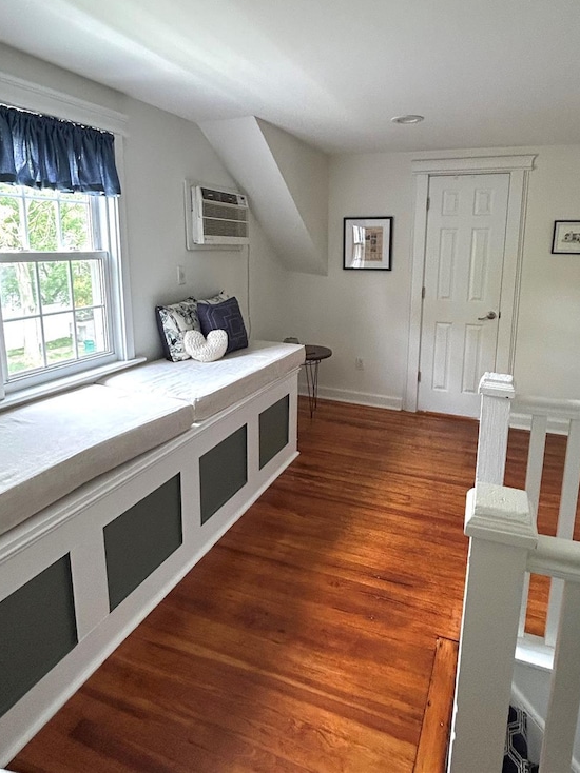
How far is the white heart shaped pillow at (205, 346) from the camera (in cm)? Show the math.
Endpoints: (183, 344), (228, 344)
True size ≈ 27.4 cm
Size in the image = 228 - 183 = 45 px
Focal length ≈ 460 px
Distance from the camera = focal length · true size / size in the image = 460 · 27.4 / 45 = 280.1 cm
